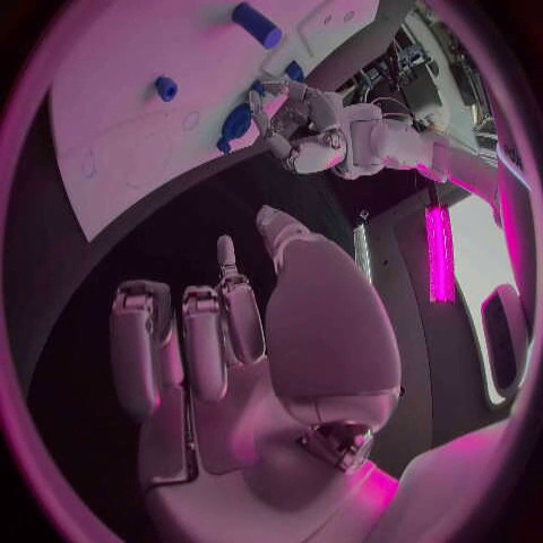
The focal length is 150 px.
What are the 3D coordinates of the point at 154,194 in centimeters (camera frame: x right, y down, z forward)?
(-19.3, -10.5, 20.6)

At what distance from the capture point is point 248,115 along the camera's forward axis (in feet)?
0.64

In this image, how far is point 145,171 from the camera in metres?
0.13

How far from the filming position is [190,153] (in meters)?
0.19

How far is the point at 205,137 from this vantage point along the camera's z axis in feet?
0.61

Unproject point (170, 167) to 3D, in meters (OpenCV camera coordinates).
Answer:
(-0.138, -0.117, 0.172)

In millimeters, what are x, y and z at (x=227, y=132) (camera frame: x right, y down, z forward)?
(-63, -178, 202)

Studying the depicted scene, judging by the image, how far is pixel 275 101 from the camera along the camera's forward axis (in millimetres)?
239

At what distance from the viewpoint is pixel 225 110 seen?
6.50 inches

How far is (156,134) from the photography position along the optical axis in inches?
4.20

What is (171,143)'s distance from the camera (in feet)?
0.45

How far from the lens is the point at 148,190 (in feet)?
0.54
